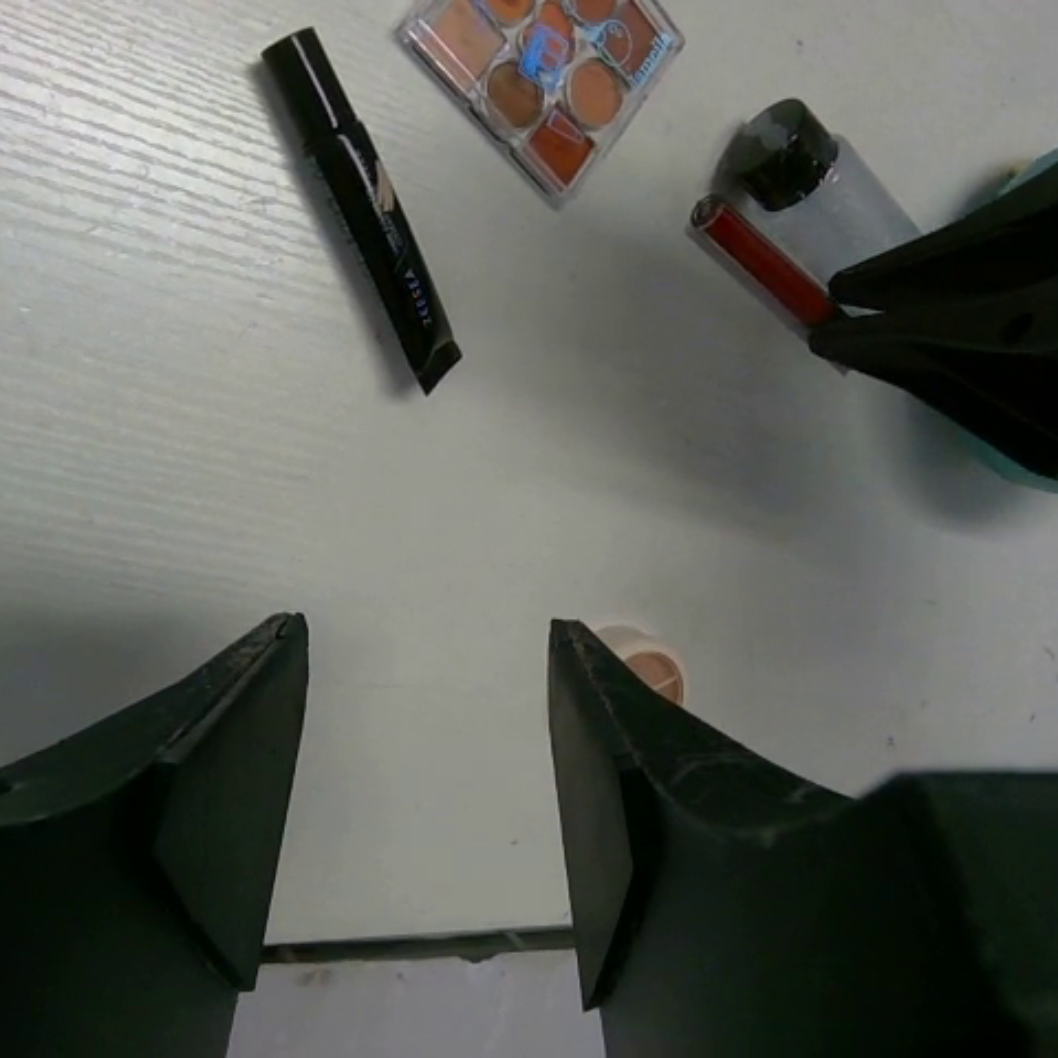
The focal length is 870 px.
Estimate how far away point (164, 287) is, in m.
0.229
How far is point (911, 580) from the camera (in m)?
0.395
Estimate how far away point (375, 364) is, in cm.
25.9
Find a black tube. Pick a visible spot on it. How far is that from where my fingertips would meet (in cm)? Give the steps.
Where the fingertips would meet: at (424, 635), depth ≈ 14.9 cm
Black tube: at (336, 142), depth ≈ 22.5 cm
Ahead = object depth - fingertip depth = 22.5 - 14.9 = 7.6 cm
Right of the fingertips ≈ -2.6 cm
Down from the fingertips ≈ -12.0 cm
Distance = √(ahead² + right² + down²) = √(7.6² + (-2.6)² + (-12.0)²) = 14.4 cm
